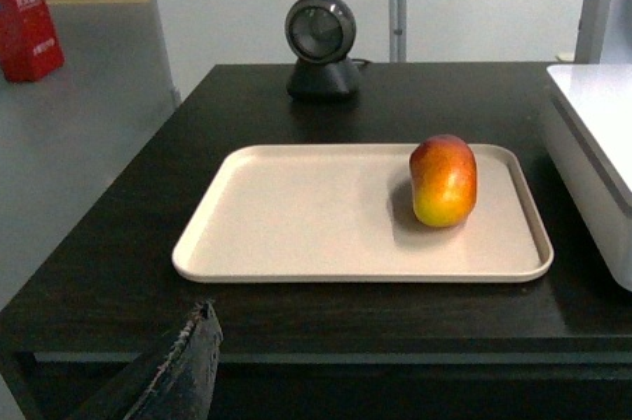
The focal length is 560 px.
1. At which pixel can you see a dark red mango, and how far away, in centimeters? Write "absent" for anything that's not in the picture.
[444, 182], 47.2cm
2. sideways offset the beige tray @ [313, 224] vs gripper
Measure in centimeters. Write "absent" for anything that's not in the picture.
left 8.0cm
